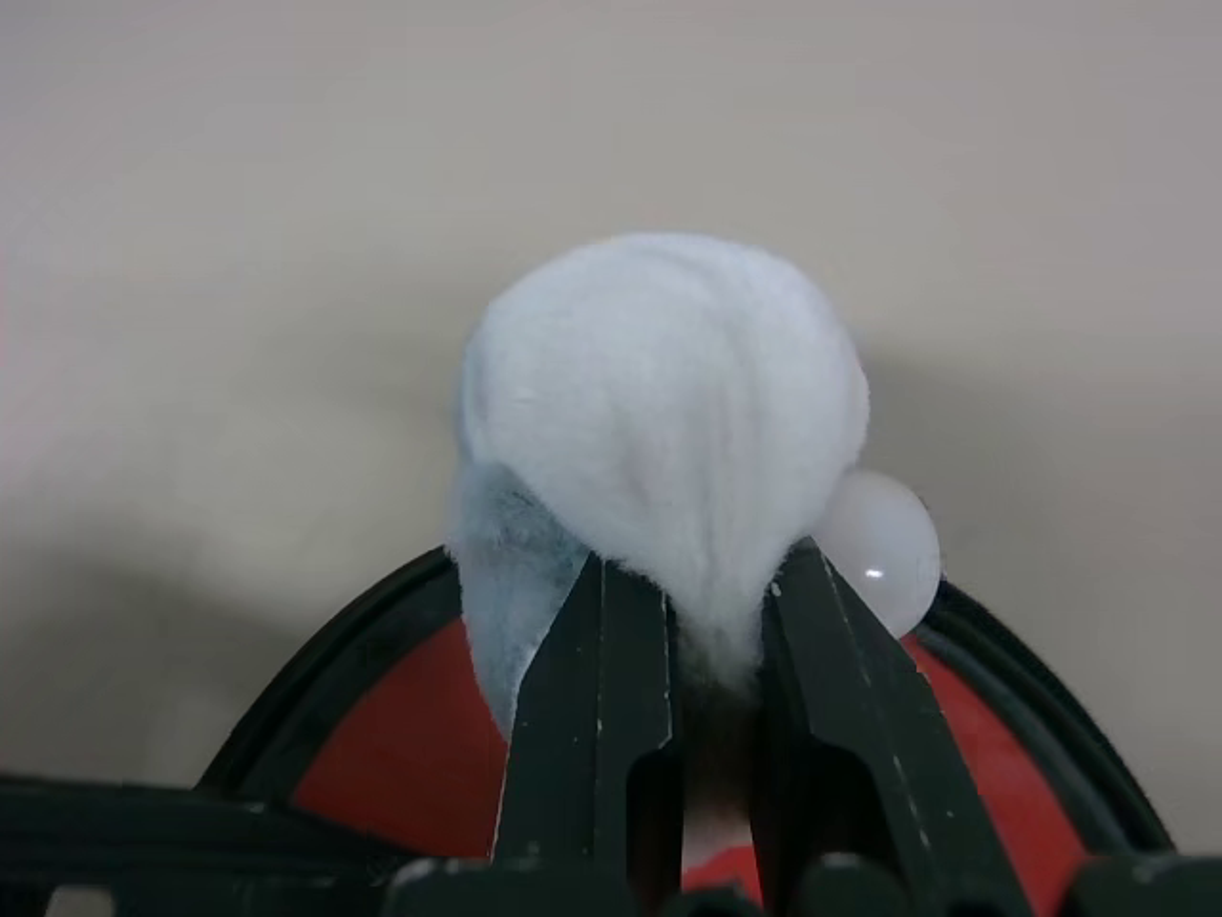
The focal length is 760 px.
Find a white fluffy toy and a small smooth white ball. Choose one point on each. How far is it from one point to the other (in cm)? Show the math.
White fluffy toy: pixel (663, 400), depth ≈ 7.2 cm
Small smooth white ball: pixel (875, 533), depth ≈ 9.3 cm
Gap across the image ≈ 3.2 cm
Depth gap = 9.3 - 7.2 = 2.1 cm
Straight-line distance = √(gap across the image² + depth gap²) = √(3.2² + 2.1²) = 3.8 cm
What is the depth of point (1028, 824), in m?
0.111
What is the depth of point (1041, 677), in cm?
11.8
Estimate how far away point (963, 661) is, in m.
0.120
